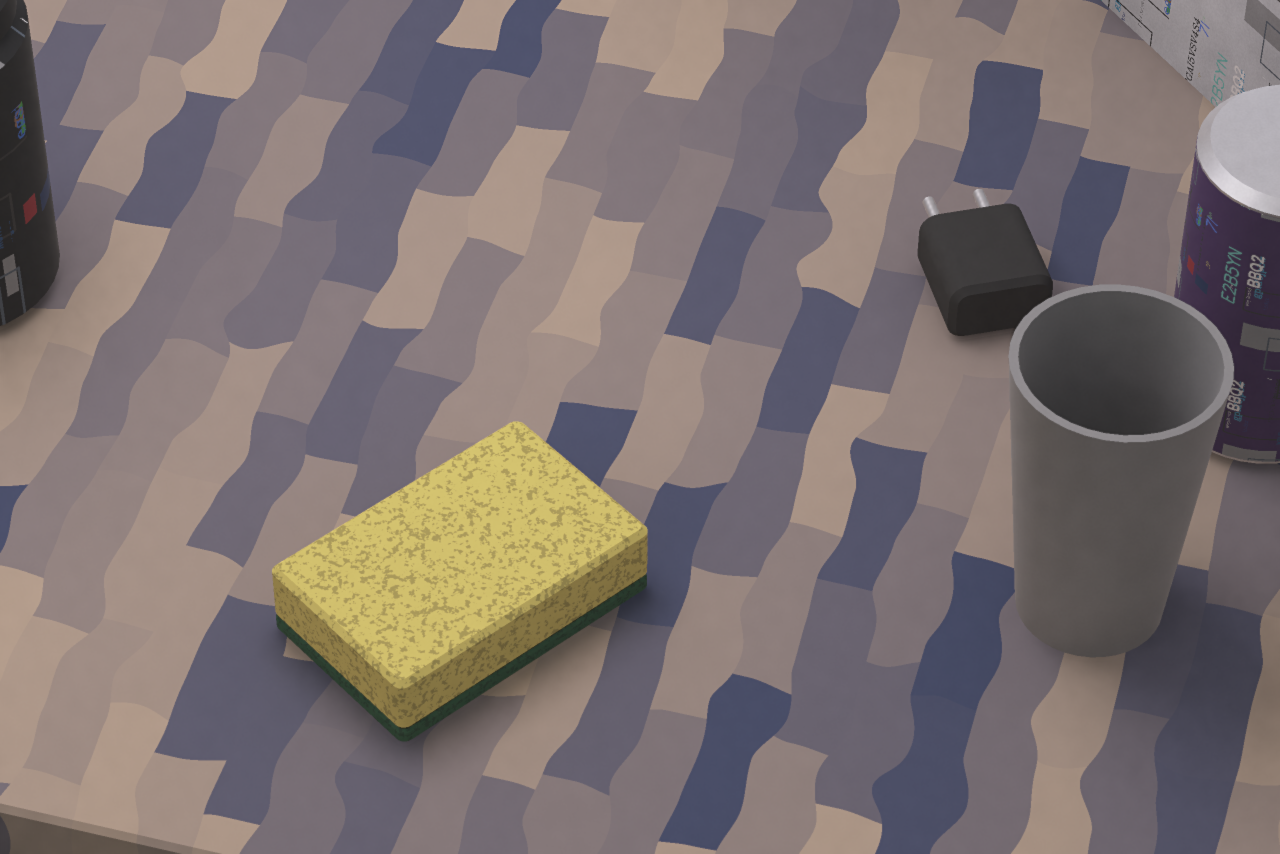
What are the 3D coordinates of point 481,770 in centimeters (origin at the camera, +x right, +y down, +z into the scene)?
(-5.1, 11.0, 125.6)

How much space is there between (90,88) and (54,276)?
0.111 meters

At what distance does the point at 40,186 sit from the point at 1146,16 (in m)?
0.430

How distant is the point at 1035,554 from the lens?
126.6 cm

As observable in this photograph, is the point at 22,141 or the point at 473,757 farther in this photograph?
the point at 22,141

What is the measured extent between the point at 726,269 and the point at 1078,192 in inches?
5.42

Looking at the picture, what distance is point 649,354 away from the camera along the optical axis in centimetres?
138.9

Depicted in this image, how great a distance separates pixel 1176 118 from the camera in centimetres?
148.0

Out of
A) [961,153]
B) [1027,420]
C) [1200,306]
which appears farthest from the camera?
[961,153]

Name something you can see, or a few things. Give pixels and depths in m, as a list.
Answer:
- sponge (460, 579): 1.274 m
- plug (982, 266): 1.386 m

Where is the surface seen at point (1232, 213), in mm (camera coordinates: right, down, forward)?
(193, -70, 1278)

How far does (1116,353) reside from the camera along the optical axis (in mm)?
1267

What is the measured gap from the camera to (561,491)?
4.271 feet

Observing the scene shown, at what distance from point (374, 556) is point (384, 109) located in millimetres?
257

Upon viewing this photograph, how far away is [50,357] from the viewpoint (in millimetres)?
1386

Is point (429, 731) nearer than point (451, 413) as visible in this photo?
Yes

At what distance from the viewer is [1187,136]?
57.99 inches

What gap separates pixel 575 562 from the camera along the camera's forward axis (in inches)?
50.38
